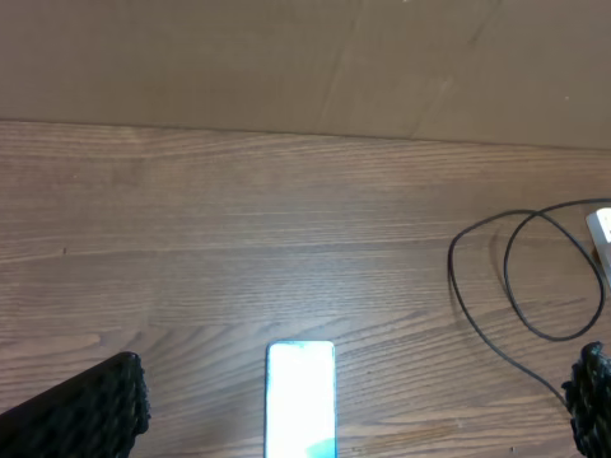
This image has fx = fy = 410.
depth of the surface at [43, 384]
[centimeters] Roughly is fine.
43 cm

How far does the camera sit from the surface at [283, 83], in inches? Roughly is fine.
19 in

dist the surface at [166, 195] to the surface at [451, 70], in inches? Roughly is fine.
15 in

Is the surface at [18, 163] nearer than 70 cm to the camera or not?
yes

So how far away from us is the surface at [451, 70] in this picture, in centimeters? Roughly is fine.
49 cm

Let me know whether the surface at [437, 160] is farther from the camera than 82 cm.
no

